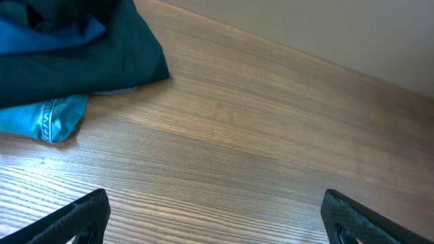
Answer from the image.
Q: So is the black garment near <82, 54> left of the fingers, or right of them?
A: Left
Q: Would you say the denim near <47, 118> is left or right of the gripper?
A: Left
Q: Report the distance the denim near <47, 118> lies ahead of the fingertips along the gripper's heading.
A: Approx. 20.9 cm
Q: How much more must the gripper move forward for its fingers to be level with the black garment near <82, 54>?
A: Approx. 27.7 cm
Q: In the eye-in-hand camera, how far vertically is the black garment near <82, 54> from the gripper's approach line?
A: Up: 1.7 cm
